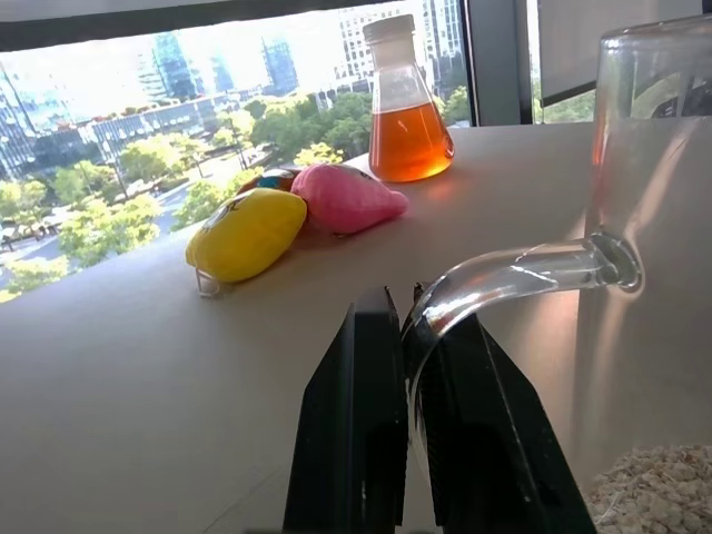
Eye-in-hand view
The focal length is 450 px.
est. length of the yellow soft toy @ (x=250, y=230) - 0.083 meters
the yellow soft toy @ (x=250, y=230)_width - 0.055 meters
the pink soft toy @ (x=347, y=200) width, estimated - 0.052 meters
